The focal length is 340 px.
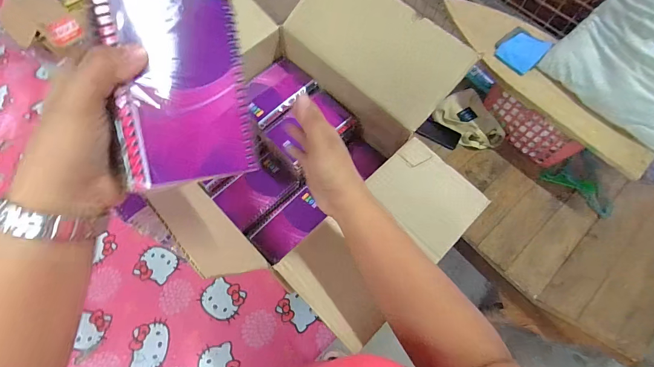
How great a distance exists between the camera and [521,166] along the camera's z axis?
4.013 ft

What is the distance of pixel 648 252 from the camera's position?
3.078 feet

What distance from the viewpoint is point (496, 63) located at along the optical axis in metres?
1.09

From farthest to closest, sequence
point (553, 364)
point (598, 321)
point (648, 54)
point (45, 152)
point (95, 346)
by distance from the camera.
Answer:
point (553, 364) → point (598, 321) → point (648, 54) → point (95, 346) → point (45, 152)

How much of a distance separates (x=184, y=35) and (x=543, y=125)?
1119 mm

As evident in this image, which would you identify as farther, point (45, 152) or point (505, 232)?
point (505, 232)

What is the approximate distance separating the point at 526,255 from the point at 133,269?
1.09 m

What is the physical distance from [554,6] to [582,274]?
82.6 cm

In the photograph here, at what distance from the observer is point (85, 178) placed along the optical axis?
225 mm

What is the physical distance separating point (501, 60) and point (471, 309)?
38.72 inches

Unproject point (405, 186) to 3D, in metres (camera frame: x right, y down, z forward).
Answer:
(0.111, 0.005, 0.478)

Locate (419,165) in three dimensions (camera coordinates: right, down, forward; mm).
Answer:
(131, -26, 478)

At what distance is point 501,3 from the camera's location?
1186 mm

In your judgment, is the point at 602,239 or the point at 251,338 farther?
the point at 602,239

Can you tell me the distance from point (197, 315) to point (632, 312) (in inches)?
43.27

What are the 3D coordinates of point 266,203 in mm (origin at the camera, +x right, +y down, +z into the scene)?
(-103, 35, 581)

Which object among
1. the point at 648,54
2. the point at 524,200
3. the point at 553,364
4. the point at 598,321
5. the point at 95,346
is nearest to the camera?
the point at 95,346

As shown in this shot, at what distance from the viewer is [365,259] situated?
0.37m

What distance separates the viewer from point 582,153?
3.762 ft

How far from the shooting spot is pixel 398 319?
0.37 meters

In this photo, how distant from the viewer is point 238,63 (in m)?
0.27

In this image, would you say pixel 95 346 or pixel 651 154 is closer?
pixel 95 346

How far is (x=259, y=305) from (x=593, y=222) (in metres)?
1.07
